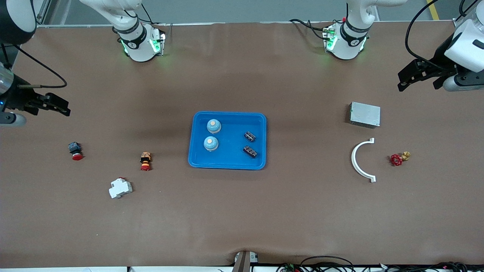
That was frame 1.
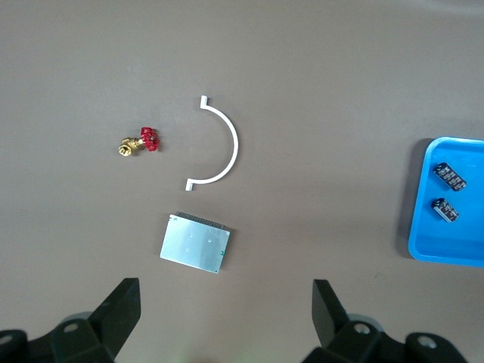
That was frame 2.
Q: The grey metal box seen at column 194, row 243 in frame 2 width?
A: I'd put it at 13.2 cm.
